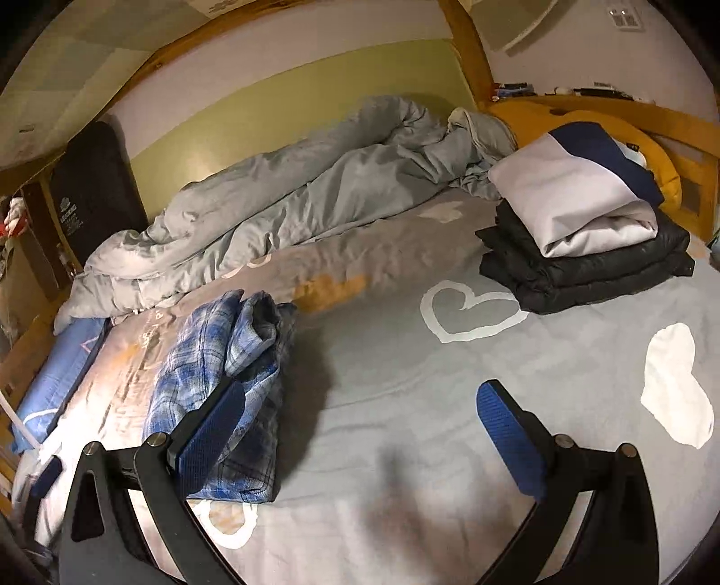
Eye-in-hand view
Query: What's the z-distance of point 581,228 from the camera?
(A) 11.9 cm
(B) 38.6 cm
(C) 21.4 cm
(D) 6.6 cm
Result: C
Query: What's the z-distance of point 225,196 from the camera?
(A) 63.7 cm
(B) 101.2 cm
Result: A
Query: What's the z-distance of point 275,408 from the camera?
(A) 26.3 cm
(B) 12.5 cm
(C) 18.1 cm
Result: A
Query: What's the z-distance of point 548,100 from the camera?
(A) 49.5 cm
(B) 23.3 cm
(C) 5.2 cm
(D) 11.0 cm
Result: A
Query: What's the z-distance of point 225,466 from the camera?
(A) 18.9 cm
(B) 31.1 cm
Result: A
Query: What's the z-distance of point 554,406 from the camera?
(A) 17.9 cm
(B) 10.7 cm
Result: A
